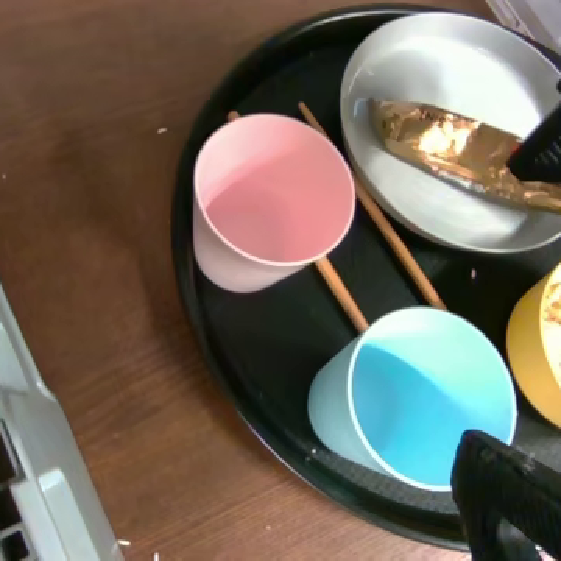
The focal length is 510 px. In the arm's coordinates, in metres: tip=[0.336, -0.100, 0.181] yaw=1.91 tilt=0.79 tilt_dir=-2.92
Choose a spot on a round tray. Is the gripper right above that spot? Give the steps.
Round tray: pixel (270, 332)
Going straight down, the gripper lands at: (166, 456)
Gap right in the image ≈ 0.058 m
Gap up in the image ≈ 0.071 m
Image right, in the arm's axes = (cos(yaw), sin(yaw)) = (cos(1.91), sin(1.91)) = (-0.333, 0.943)
Image up, in the arm's axes = (-sin(yaw), cos(yaw)) = (-0.943, -0.333)
Move = gap right × image right + gap up × image up = 0.058 × (-0.333, 0.943) + 0.071 × (-0.943, -0.333) = (-0.086, 0.031) m
Target = tip + move = (0.336, -0.100) + (-0.086, 0.031) = (0.250, -0.069) m
Distance to move = √((-0.086)² + 0.031²) = 0.091 m
Lined up (within 0.02 m)? 0.091 ≥ 0.02, so no
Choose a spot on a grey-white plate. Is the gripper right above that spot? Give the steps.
Grey-white plate: pixel (440, 59)
Going straight down, the gripper lands at: (166, 456)
Gap right in the image ≈ 0.192 m
Gap up in the image ≈ 0.282 m
Image right, in the arm's axes = (cos(yaw), sin(yaw)) = (cos(1.91), sin(1.91)) = (-0.333, 0.943)
Image up, in the arm's axes = (-sin(yaw), cos(yaw)) = (-0.943, -0.333)
Move = gap right × image right + gap up × image up = 0.192 × (-0.333, 0.943) + 0.282 × (-0.943, -0.333) = (-0.330, 0.087) m
Target = tip + move = (0.336, -0.100) + (-0.330, 0.087) = (0.006, -0.013) m
Distance to move = √((-0.330)² + 0.087²) = 0.341 m
Lined up (within 0.02 m)? 0.341 ≥ 0.02, so no
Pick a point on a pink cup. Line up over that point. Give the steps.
Pink cup: pixel (275, 195)
Going straight down, the gripper lands at: (166, 456)
Gap right in the image ≈ 0.052 m
Gap up in the image ≈ 0.139 m
Image right, in the arm's axes = (cos(yaw), sin(yaw)) = (cos(1.91), sin(1.91)) = (-0.333, 0.943)
Image up, in the arm's axes = (-sin(yaw), cos(yaw)) = (-0.943, -0.333)
Move = gap right × image right + gap up × image up = 0.052 × (-0.333, 0.943) + 0.139 × (-0.943, -0.333) = (-0.148, 0.003) m
Target = tip + move = (0.336, -0.100) + (-0.148, 0.003) = (0.188, -0.097) m
Distance to move = √((-0.148)² + 0.003²) = 0.148 m
Lined up before the move (within 0.02 m)? 0.148 ≥ 0.02, so no
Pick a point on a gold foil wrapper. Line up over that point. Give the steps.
Gold foil wrapper: pixel (440, 141)
Going straight down, the gripper lands at: (166, 456)
Gap right in the image ≈ 0.166 m
Gap up in the image ≈ 0.195 m
Image right, in the arm's axes = (cos(yaw), sin(yaw)) = (cos(1.91), sin(1.91)) = (-0.333, 0.943)
Image up, in the arm's axes = (-sin(yaw), cos(yaw)) = (-0.943, -0.333)
Move = gap right × image right + gap up × image up = 0.166 × (-0.333, 0.943) + 0.195 × (-0.943, -0.333) = (-0.239, 0.092) m
Target = tip + move = (0.336, -0.100) + (-0.239, 0.092) = (0.097, -0.008) m
Distance to move = √((-0.239)² + 0.092²) = 0.256 m
Lined up before the move (within 0.02 m)? 0.256 ≥ 0.02, so no
